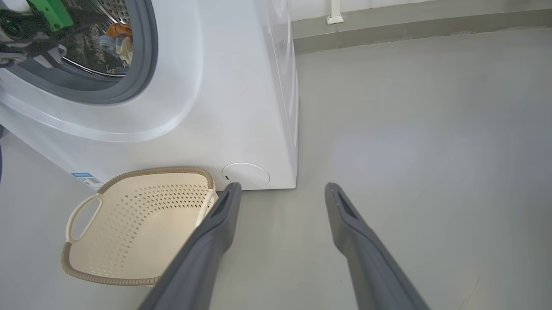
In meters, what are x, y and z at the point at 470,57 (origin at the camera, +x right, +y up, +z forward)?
(0.684, 0.341, 0.712)

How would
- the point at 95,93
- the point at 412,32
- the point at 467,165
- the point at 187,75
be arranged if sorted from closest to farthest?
the point at 187,75, the point at 95,93, the point at 467,165, the point at 412,32

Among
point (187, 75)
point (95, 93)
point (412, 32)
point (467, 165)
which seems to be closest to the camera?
point (187, 75)

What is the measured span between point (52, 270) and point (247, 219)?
1.632ft

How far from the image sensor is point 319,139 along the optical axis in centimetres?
58.9

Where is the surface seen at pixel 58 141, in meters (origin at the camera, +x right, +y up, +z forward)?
(-0.442, 0.026, 0.408)

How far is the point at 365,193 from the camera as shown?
456mm

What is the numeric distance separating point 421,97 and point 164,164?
722mm

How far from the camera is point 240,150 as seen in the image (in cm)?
39.0

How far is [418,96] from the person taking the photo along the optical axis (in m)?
0.630

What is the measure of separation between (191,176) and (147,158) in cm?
10.0

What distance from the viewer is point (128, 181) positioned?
459mm

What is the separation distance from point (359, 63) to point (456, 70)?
314 millimetres

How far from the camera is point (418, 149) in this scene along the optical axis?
504 mm

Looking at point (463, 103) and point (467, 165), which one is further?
point (463, 103)

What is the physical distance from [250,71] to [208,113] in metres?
0.103

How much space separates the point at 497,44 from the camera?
29.00 inches

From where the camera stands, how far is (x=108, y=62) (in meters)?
0.405

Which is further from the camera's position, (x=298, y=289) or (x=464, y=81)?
(x=464, y=81)

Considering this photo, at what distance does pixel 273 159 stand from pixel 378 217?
23.8cm

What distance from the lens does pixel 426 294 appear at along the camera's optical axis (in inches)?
12.60

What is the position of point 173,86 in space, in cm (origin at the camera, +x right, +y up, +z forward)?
(-15.6, 10.3, 31.7)

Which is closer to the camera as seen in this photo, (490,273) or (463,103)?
(490,273)
